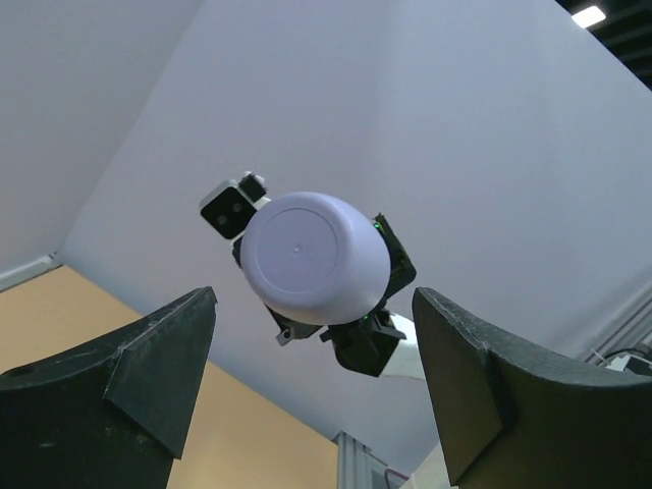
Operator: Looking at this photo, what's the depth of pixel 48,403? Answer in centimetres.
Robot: 6.1
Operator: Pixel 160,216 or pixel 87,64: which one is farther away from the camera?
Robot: pixel 160,216
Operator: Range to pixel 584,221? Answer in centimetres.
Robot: 77.2
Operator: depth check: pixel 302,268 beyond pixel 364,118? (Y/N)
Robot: N
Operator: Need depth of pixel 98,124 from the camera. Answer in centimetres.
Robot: 67.1
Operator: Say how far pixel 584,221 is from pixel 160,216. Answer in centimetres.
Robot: 84.5
